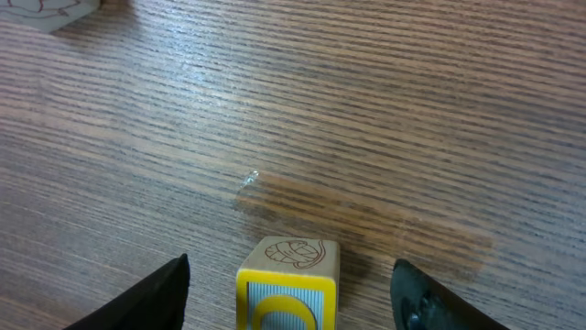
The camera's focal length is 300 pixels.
The straight-line distance between the gripper tips and the yellow cube near (x=287, y=278) is 1.3cm.
